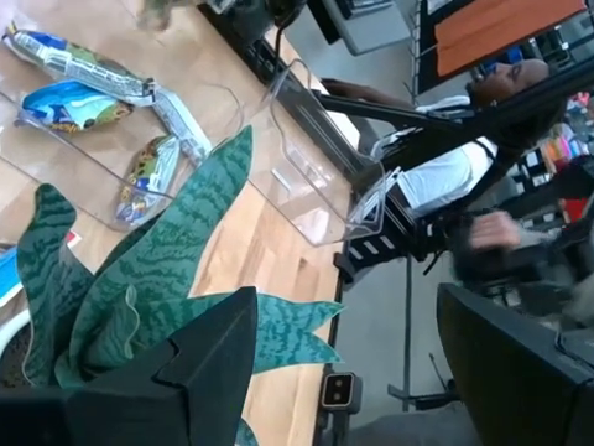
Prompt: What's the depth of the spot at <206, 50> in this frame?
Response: 0.599 metres

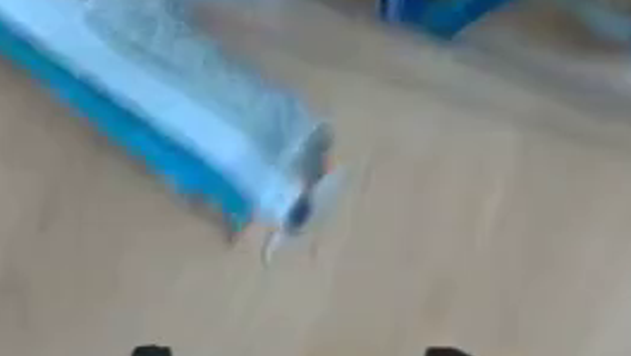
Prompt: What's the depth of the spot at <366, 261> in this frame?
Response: 0.247 metres

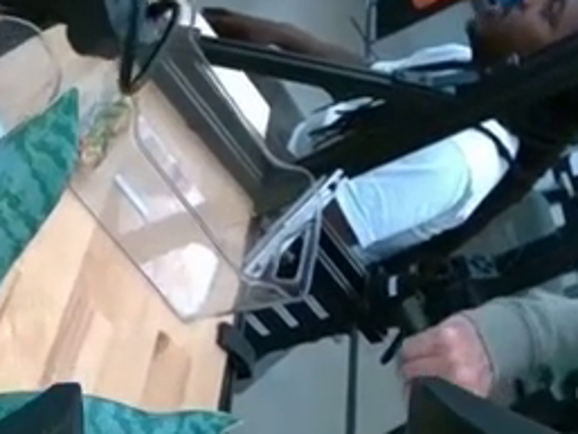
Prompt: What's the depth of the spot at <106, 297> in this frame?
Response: 0.556 metres

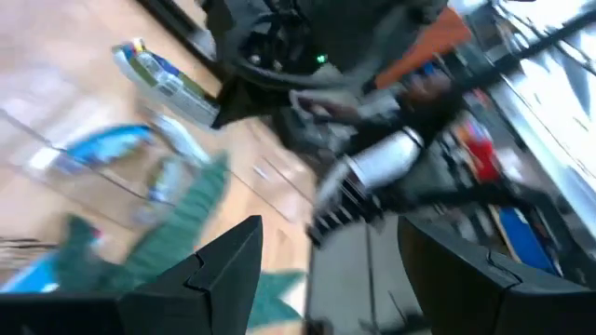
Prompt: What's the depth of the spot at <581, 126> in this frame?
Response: 3.468 metres

